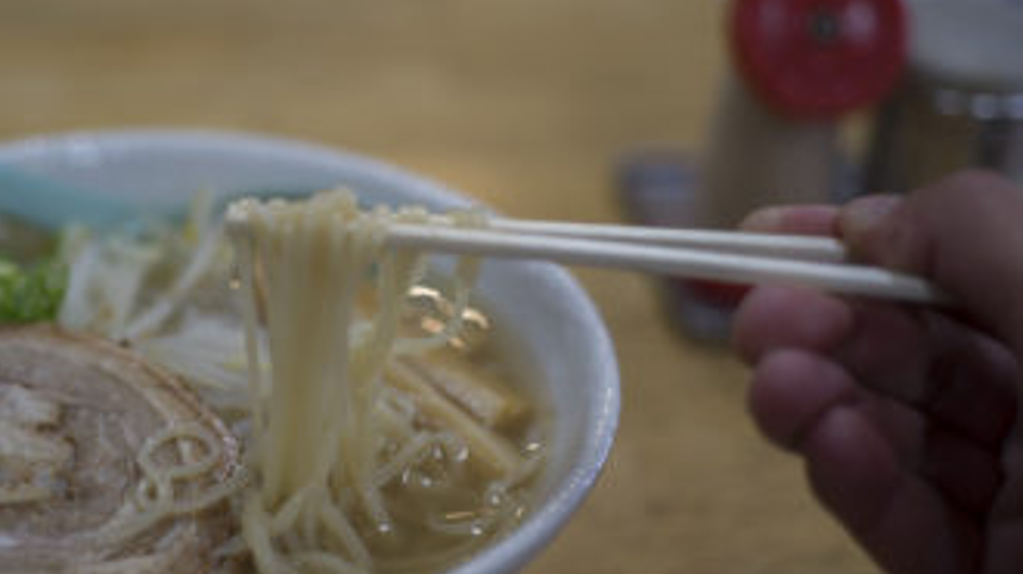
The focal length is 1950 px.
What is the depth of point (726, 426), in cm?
51.2
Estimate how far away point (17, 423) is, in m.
0.430
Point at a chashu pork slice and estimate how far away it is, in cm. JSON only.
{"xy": [7, 488], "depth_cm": 41.3}
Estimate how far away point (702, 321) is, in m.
0.544
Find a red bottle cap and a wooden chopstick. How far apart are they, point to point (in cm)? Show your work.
Red bottle cap: at (816, 29), depth ≈ 53.3 cm
Wooden chopstick: at (661, 252), depth ≈ 39.3 cm
Gap in the image plane ≈ 9.1 cm
Depth gap = 53.3 − 39.3 = 14.0 cm
Straight-line distance = √(gap in the image plane² + depth gap²) = √(9.1² + 14.0²) = 16.7 cm
